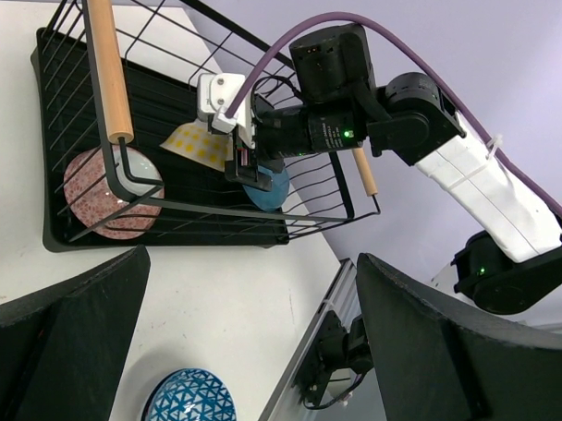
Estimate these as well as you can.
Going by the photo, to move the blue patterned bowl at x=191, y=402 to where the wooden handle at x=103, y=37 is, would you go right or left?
left
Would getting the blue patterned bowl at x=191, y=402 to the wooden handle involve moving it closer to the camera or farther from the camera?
closer
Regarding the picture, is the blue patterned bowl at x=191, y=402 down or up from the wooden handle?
down
